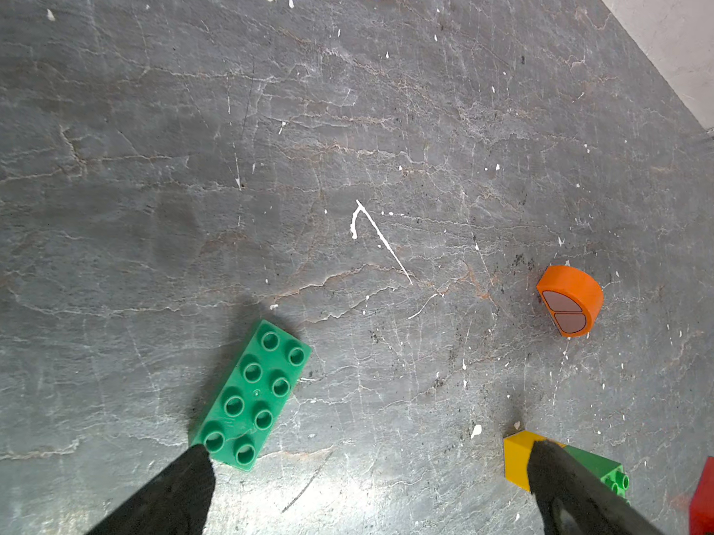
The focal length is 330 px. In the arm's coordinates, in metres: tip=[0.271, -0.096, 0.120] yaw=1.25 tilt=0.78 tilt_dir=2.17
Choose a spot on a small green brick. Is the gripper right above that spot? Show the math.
Small green brick: pixel (233, 430)
Going straight down, the gripper lands at: (286, 404)
Error right in the picture ≈ -0.025 m
Error up in the picture ≈ -0.009 m
Picture right, in the arm's axes = (cos(yaw), sin(yaw)) = (cos(1.25), sin(1.25)) = (0.315, 0.949)
Picture up, in the arm's axes = (-sin(yaw), cos(yaw)) = (-0.949, 0.315)
Move = error right × picture right + error up × picture up = -0.025 × (0.315, 0.949) + (-0.009) × (-0.949, 0.315) = (0.001, -0.027) m
Target = tip + move = (0.271, -0.096) + (0.001, -0.027) = (0.272, -0.123) m
Length of the move = √(0.001² + (-0.027)²) = 0.027 m
Lined up (within 0.02 m)? 0.027 ≥ 0.02, so no
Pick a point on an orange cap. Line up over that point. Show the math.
Orange cap: pixel (572, 294)
Going straight down, the gripper lands at: (286, 404)
Error right in the picture ≈ 0.256 m
Error up in the picture ≈ 0.063 m
Picture right, in the arm's axes = (cos(yaw), sin(yaw)) = (cos(1.25), sin(1.25)) = (0.315, 0.949)
Picture up, in the arm's axes = (-sin(yaw), cos(yaw)) = (-0.949, 0.315)
Move = error right × picture right + error up × picture up = 0.256 × (0.315, 0.949) + 0.063 × (-0.949, 0.315) = (0.021, 0.263) m
Target = tip + move = (0.271, -0.096) + (0.021, 0.263) = (0.292, 0.167) m
Length of the move = √(0.021² + 0.263²) = 0.264 m
Lined up before moving (within 0.02 m)? 0.264 ≥ 0.02, so no
